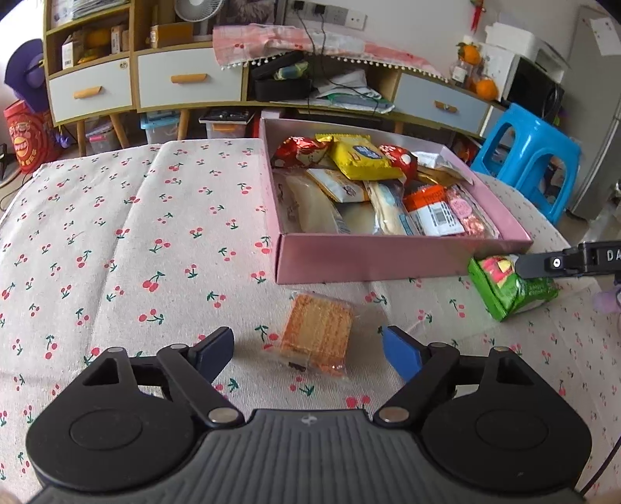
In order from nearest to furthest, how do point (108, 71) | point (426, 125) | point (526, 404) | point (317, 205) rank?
point (526, 404), point (317, 205), point (108, 71), point (426, 125)

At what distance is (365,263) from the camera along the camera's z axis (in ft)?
0.644

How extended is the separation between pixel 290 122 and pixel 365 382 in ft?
0.891

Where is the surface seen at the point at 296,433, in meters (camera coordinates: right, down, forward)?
(-0.003, 0.036, 0.055)

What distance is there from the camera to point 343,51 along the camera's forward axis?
0.775m

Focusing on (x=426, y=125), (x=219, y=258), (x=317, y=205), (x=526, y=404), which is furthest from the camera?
(x=426, y=125)

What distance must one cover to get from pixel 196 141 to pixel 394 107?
0.898m

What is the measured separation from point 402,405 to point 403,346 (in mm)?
56

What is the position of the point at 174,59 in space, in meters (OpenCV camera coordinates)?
(-0.429, -0.656, 0.683)

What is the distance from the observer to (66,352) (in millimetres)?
130

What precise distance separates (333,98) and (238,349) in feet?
3.201

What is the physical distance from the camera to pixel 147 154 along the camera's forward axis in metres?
0.297

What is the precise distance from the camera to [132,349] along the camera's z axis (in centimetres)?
14.5

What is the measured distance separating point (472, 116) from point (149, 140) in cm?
133.4

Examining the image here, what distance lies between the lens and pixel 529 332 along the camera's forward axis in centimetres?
20.2

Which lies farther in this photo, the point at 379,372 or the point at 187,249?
the point at 187,249

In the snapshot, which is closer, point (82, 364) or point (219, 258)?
point (82, 364)

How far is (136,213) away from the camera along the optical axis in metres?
0.224

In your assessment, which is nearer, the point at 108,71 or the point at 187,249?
the point at 187,249

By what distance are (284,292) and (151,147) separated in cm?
27.6

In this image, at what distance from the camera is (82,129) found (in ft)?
2.524

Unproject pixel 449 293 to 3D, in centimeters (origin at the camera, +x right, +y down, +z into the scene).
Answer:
(11.7, 2.4, 21.9)

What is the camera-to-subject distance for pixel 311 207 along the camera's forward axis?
224mm
